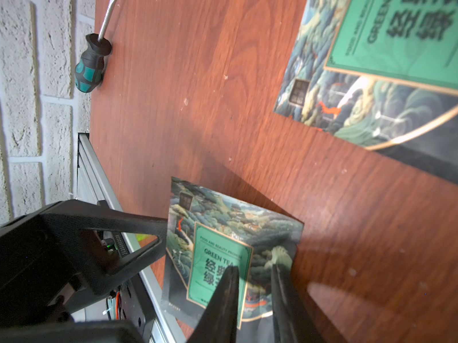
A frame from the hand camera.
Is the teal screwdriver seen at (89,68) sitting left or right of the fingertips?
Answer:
Left
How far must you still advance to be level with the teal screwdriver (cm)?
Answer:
22.6 cm
